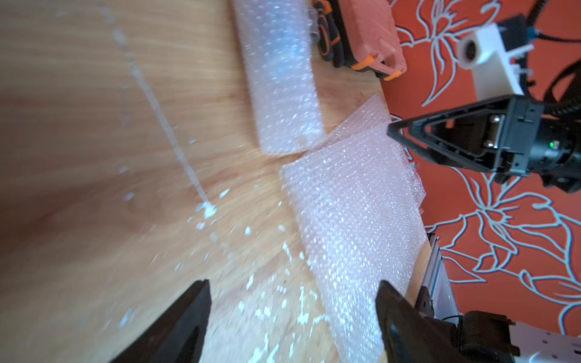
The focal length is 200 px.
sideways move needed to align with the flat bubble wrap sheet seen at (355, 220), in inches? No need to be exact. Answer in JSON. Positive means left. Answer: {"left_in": -4}
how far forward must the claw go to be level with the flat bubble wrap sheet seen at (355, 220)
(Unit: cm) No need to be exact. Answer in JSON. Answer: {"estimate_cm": 20}
